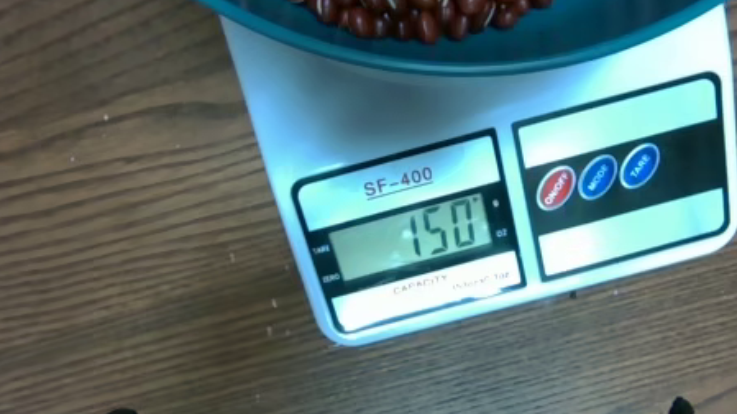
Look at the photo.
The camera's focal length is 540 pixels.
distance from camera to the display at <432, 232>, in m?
Approximately 0.180 m.
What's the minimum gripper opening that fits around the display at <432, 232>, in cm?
Approximately 1.7 cm.
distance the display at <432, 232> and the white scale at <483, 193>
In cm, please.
About 2.1 cm, straight-line.
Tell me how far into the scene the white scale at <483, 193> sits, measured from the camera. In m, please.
About 0.176 m.
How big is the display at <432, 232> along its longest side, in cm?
Looks like 5.1 cm.
